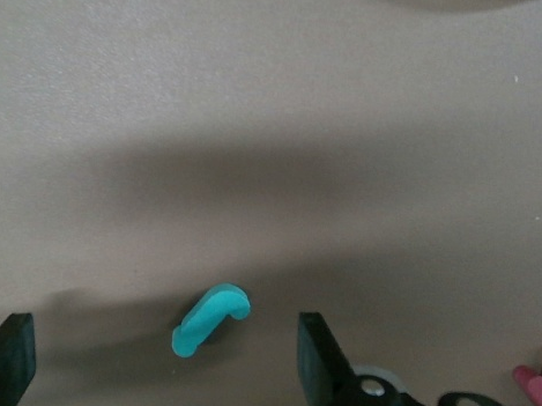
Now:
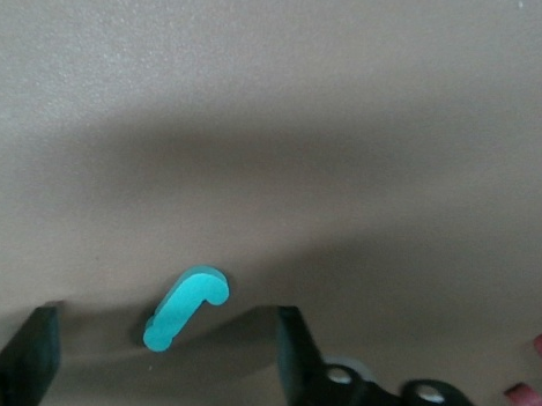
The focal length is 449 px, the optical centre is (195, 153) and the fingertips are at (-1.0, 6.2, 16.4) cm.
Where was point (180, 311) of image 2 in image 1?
[205, 323]
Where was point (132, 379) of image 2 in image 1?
[157, 382]
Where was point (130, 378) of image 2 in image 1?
[155, 381]
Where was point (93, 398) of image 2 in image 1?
[119, 396]
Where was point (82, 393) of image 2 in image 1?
[109, 391]
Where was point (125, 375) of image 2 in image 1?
[151, 377]
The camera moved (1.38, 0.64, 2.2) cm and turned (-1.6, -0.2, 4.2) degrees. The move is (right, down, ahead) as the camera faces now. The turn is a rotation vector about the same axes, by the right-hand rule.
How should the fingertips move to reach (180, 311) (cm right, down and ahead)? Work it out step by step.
In image 1: (205, 323)
Lens distortion: small
With the camera's turn undone = (205, 323) rotated by (1.6, 0.2, -4.2) degrees = (218, 308)
Shift in x = 218 - 180 = 38 px
Pixels from centre = 218 - 195 = 23 px
Depth = (focal length * move right - pixels from centre * move ahead) / shift = (449 * 1.38 - 23 * 2.2) / 38 = (619.62 - 50.6) / 38 = 569.02 / 38 = 15.0 cm
Right of the camera = (x - centre x) * depth / focal length = (180 - 195) * 15.0 / 449 = -0.5 cm
Down from the camera = (y - centre y) * depth / focal length = (311 - 153) * 15.0 / 449 = 5.3 cm
Offset = (right, down, depth) - fingertips = (-0.5, 5.3, 15.0) - (-1.0, 6.2, 16.4) = (0.5, -0.9, -1.4) cm
Between the fingers? maybe
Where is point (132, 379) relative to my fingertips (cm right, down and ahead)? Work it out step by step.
In image 1: (157, 382)
Lens distortion: small
With the camera's turn undone = (157, 382) rotated by (1.6, 0.2, -4.2) degrees = (175, 368)
Shift in x = 175 - 132 = 43 px
Pixels from centre = 175 - 195 = -20 px
Depth = (focal length * move right - pixels from centre * move ahead) / shift = (449 * 1.38 - (-20) * 2.2) / 43 = (619.62 - (-44)) / 43 = 663.62 / 43 = 15.4 cm
Right of the camera = (x - centre x) * depth / focal length = (132 - 195) * 15.4 / 449 = -2.2 cm
Down from the camera = (y - centre y) * depth / focal length = (379 - 153) * 15.4 / 449 = 7.8 cm
Offset = (right, down, depth) - fingertips = (-2.2, 7.8, 15.4) - (-1.0, 6.2, 16.4) = (-1.2, 1.6, -1.0) cm
Between the fingers? maybe
